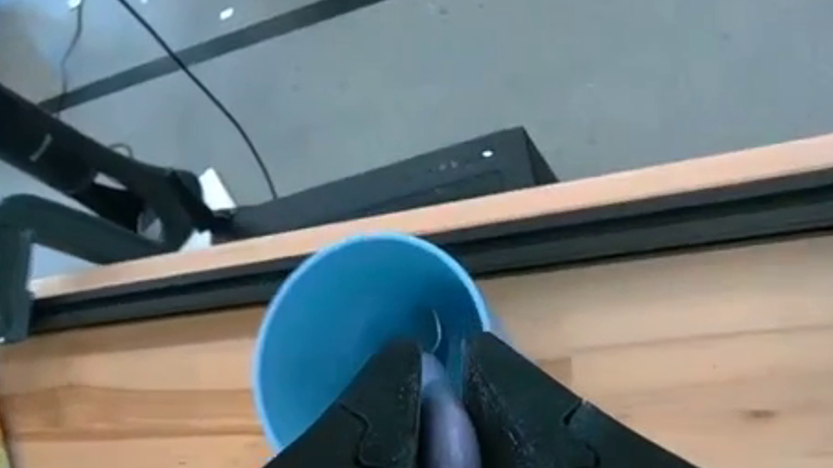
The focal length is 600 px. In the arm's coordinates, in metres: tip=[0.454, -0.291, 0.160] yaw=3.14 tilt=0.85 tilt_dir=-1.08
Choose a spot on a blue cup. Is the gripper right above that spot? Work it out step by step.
Blue cup: pixel (380, 290)
Where the gripper would land: (601, 416)
Offset right in the picture ≈ -0.052 m
Offset up in the picture ≈ 0.037 m
Picture right, in the arm's axes = (cos(yaw), sin(yaw)) = (cos(3.14), sin(3.14)) = (-1.000, 0.002)
Picture up, in the arm's axes = (-sin(yaw), cos(yaw)) = (-0.002, -1.000)
Move = offset right × picture right + offset up × picture up = -0.052 × (-1.000, 0.002) + 0.037 × (-0.002, -1.000) = (0.052, -0.037) m
Target = tip + move = (0.454, -0.291) + (0.052, -0.037) = (0.506, -0.328) m
Distance to move = √(0.052² + (-0.037)²) = 0.064 m
Lined up (within 0.02 m)? 0.064 ≥ 0.02, so no
